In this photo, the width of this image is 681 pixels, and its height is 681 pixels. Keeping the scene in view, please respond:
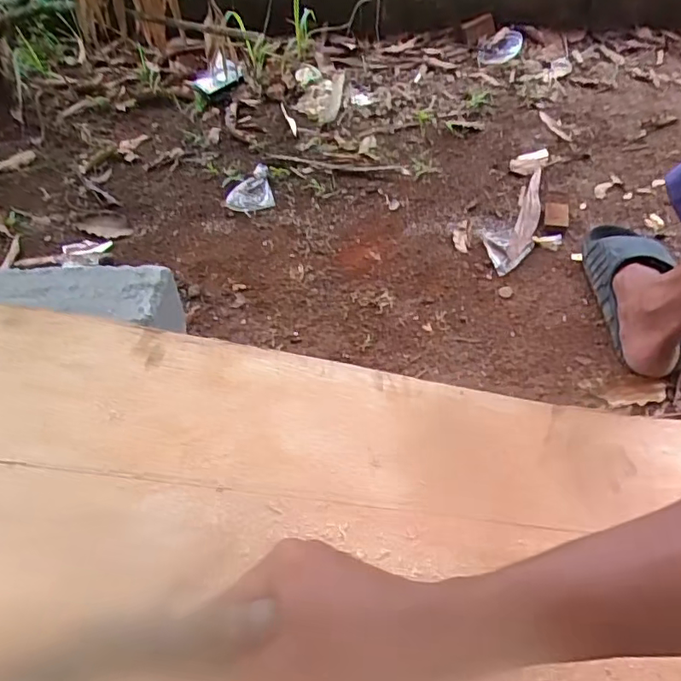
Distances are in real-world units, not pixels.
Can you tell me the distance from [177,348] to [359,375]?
0.182m

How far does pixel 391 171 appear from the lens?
3.494ft

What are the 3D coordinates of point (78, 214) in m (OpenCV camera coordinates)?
(-0.485, -0.233, 1.042)

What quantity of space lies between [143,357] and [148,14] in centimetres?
72.3

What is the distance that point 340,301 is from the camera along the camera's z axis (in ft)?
2.812

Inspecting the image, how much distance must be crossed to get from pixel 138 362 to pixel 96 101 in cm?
102.6

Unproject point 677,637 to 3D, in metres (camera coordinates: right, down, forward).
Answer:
(0.148, 0.131, 0.248)

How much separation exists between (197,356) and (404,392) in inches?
8.29

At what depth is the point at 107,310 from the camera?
580mm

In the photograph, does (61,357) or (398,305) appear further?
(398,305)

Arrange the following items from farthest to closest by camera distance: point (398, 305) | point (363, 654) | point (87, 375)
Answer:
point (398, 305)
point (87, 375)
point (363, 654)

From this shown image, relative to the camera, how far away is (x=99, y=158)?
1156mm

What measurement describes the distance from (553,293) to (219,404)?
565 mm

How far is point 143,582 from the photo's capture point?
42.1 cm

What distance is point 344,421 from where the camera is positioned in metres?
0.539

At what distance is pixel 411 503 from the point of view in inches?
19.97

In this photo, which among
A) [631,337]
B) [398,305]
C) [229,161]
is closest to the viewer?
[631,337]

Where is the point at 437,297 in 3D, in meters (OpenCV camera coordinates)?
(0.147, -0.065, 0.854)

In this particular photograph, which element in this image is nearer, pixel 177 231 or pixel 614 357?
pixel 614 357

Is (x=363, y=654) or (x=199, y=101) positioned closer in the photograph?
(x=363, y=654)

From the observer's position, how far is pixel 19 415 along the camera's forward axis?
47.0 cm

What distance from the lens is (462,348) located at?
2.574ft

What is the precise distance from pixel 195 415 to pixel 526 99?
3.500 feet
